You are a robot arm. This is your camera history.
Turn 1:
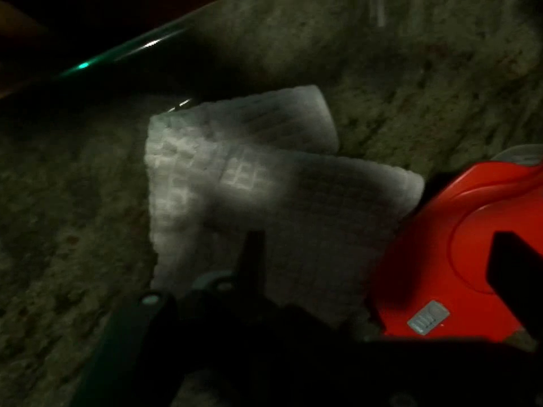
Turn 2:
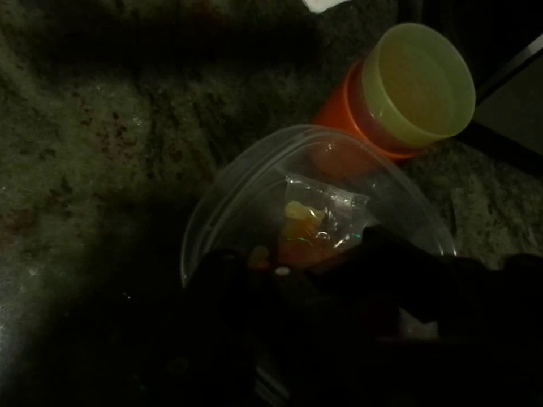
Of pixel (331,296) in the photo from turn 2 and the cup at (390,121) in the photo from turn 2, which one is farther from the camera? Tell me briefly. Farther: the cup at (390,121) in the photo from turn 2
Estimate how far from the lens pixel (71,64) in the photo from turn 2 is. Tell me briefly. Estimated at 29.0 cm.
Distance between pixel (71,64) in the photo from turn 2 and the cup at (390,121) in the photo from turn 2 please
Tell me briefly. 21.5 cm or so.
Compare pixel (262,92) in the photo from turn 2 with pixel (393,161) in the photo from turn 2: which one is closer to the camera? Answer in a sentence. The nearer one is pixel (393,161) in the photo from turn 2.
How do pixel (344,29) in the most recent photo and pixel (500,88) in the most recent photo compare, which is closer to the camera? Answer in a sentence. Pixel (500,88) in the most recent photo is in front.
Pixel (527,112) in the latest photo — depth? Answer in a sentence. I'd say 35.1 cm.
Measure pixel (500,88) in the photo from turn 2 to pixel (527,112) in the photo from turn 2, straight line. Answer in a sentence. They're about 4.4 cm apart.
